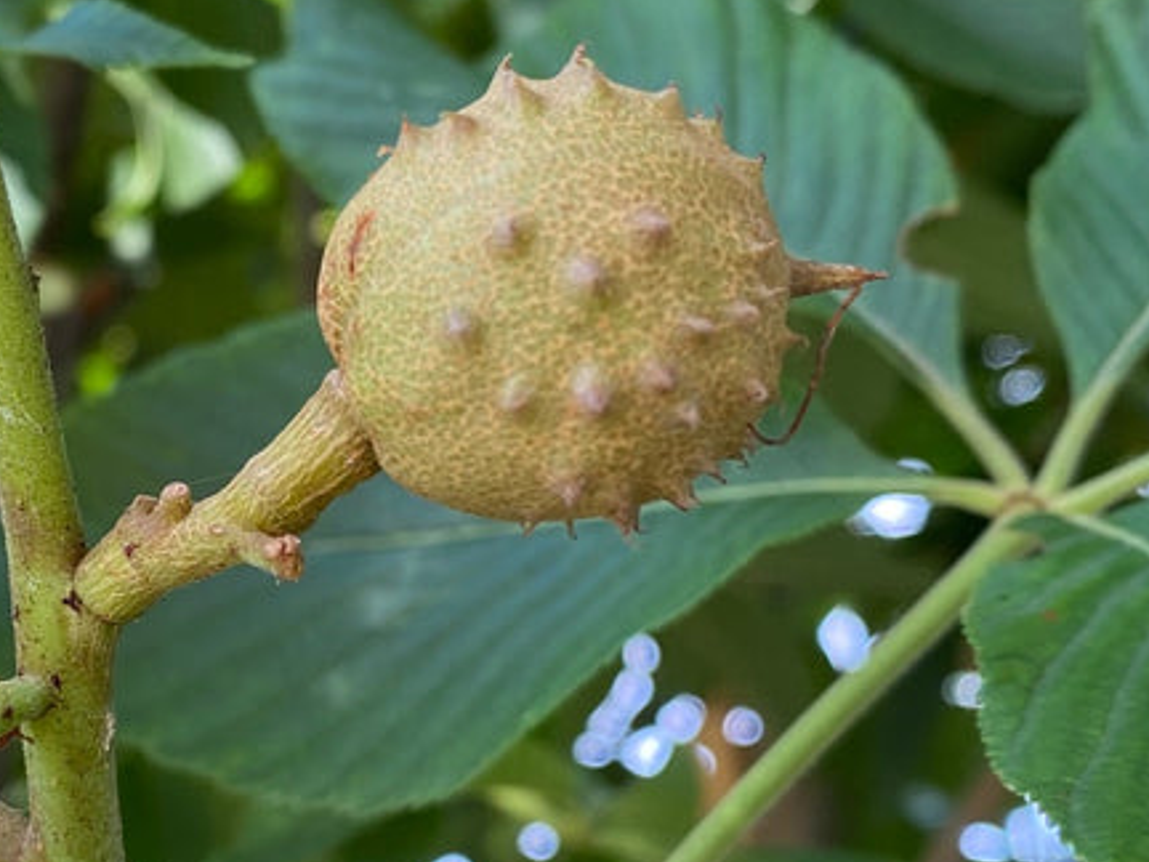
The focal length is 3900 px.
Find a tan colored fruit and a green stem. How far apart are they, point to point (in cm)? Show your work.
Tan colored fruit: at (559, 301), depth ≈ 30.6 cm
Green stem: at (754, 799), depth ≈ 37.3 cm
Offset across the image ≈ 5.1 cm
Depth offset = 37.3 - 30.6 = 6.7 cm
Straight-line distance = √(offset across the image² + depth offset²) = √(5.1² + 6.7²) = 8.4 cm
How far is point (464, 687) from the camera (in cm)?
43.2
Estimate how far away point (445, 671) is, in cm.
43.7
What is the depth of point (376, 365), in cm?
31.1
